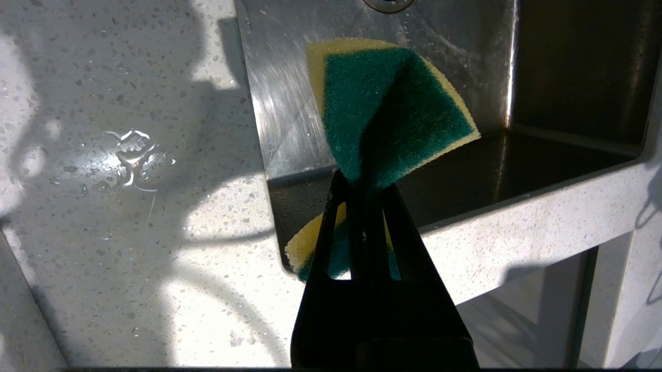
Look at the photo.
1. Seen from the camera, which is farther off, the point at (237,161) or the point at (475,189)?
the point at (475,189)
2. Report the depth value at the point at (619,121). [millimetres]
approx. 444 millimetres
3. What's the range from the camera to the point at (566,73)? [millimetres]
approx. 485 millimetres
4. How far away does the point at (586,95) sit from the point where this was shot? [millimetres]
approx. 469 millimetres
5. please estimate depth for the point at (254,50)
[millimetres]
approx. 423 millimetres
